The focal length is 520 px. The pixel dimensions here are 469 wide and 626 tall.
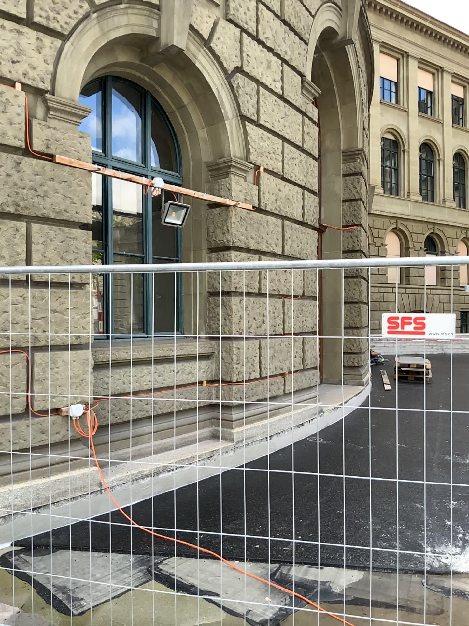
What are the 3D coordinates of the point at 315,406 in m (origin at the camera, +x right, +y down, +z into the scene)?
(0.34, 0.41, 2.25)

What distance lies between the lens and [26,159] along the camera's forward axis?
3.99 metres

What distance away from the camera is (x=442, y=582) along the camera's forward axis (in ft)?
10.1

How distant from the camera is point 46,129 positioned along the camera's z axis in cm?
414

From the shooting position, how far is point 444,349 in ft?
6.77

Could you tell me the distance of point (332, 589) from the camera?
320cm

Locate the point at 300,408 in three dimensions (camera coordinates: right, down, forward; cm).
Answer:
(28, 42, 225)

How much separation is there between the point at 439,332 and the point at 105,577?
104 inches

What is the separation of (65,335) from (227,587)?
221cm

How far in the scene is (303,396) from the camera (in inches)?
91.0

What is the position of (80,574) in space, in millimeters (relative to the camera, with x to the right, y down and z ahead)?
(-1009, 1714, 3387)

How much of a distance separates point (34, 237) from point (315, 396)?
277 centimetres

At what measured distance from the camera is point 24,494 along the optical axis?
3945mm

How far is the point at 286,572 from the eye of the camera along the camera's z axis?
326 cm

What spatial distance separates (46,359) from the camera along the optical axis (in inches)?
160
